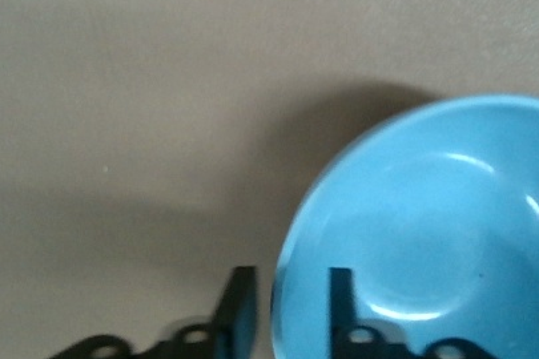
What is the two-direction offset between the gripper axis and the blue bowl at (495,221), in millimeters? 77 millimeters to the right, 21 millimeters up
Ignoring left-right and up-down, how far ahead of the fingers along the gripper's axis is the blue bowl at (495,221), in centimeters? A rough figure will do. 4 centimeters
